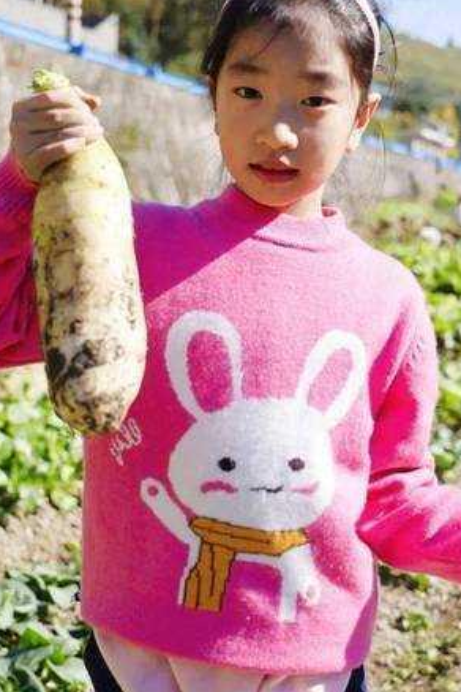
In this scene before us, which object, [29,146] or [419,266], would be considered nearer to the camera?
[29,146]

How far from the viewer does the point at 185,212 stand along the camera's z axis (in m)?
1.69

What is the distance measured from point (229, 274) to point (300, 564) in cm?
38

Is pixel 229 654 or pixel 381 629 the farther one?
pixel 381 629

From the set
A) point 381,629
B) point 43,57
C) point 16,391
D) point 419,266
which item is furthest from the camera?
point 43,57

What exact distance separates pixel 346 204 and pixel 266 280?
0.79 meters

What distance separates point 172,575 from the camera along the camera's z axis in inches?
61.1

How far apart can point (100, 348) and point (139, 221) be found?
1.06 ft

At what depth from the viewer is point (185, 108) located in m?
16.0

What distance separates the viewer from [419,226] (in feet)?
52.3

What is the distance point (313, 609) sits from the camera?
159 cm

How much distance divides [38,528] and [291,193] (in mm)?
3071

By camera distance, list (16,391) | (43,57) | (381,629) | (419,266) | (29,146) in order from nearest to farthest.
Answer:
(29,146) < (381,629) < (16,391) < (419,266) < (43,57)

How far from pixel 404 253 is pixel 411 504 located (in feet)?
30.7

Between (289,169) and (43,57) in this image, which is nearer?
(289,169)

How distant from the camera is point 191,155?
13.0 metres

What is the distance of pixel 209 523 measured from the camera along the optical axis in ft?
5.09

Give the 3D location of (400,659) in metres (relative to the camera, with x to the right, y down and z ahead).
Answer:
(0.52, 0.95, 3.87)

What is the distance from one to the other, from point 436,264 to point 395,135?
4044 centimetres

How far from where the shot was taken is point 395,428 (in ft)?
5.57

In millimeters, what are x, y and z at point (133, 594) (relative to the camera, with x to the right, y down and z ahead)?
(-121, 309, 1579)

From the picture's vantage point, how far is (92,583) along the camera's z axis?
1645mm

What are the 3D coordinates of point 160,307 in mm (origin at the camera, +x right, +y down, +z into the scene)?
(-90, -50, 1610)
